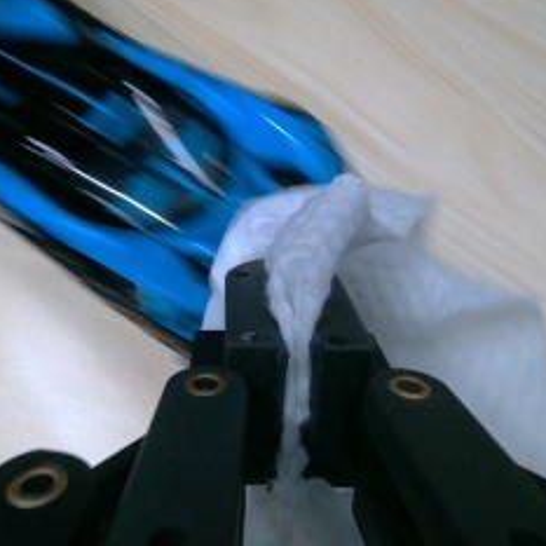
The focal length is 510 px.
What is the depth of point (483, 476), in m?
0.053
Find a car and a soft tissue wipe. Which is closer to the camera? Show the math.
Car: at (123, 148), depth ≈ 13.2 cm
Soft tissue wipe: at (455, 329), depth ≈ 10.2 cm
Compare the depths: 10.2 < 13.2
Answer: soft tissue wipe
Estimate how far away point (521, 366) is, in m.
0.098
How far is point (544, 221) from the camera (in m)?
0.133
